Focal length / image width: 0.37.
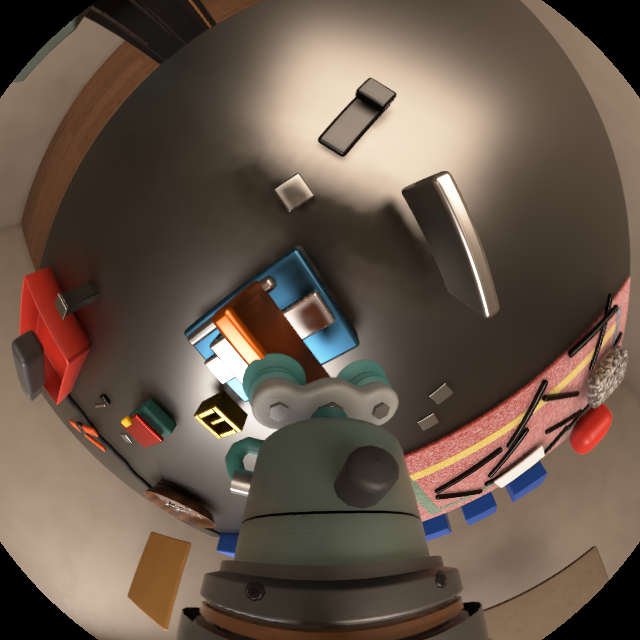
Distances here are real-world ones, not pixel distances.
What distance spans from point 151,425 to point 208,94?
416 millimetres

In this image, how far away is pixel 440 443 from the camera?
11.08 inches

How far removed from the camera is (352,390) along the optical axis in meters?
0.099

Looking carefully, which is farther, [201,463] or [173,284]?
[201,463]

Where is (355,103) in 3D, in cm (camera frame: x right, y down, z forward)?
(2.9, -18.0, 13.4)

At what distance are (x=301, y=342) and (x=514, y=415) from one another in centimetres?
37.2

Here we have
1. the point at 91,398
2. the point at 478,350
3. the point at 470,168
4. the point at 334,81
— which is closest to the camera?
the point at 334,81

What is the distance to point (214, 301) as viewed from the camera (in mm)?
215

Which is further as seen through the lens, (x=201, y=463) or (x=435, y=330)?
(x=201, y=463)

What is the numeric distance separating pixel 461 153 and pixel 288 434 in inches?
9.85

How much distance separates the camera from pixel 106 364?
0.854 ft

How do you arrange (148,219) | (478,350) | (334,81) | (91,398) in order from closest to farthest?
(334,81), (148,219), (478,350), (91,398)

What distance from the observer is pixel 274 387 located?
9.0 centimetres

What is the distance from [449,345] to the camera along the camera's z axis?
0.747 ft

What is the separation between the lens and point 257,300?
0.131 metres

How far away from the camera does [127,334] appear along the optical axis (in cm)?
23.6

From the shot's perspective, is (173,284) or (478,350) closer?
(173,284)

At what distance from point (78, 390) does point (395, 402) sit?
0.612 m

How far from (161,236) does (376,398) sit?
0.781 feet

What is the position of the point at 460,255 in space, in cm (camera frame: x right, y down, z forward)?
(8.3, -3.8, 11.8)

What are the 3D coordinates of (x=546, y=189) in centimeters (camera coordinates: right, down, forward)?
(26.2, -15.1, 14.8)

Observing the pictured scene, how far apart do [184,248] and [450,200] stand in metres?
0.222

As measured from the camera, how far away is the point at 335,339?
19.9 cm
